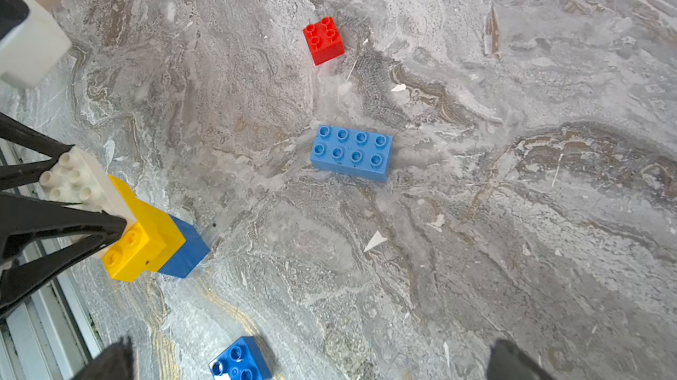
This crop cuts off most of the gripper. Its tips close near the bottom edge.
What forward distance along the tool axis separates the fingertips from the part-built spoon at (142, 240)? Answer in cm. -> 12.4 centimeters
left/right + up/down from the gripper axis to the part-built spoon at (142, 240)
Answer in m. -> left by 0.110 meters, then down by 0.062 meters
